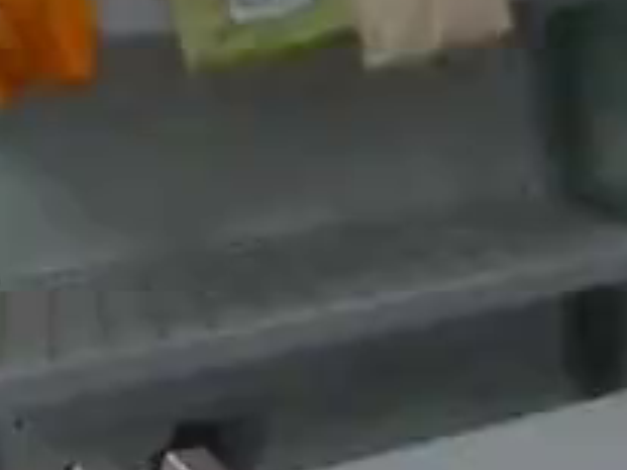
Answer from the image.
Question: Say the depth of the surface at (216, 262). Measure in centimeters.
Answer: It's 138.0 centimeters away.

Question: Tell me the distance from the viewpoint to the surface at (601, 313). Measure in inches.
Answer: Its depth is about 60.2 inches.

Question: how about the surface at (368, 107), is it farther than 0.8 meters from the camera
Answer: Yes.

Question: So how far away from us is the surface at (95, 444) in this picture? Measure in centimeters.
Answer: Its depth is about 141.9 centimeters.

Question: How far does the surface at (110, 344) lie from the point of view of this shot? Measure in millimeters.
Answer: About 1096 millimeters.

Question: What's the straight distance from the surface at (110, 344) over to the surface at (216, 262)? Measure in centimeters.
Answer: Best guess: 30.7 centimeters.

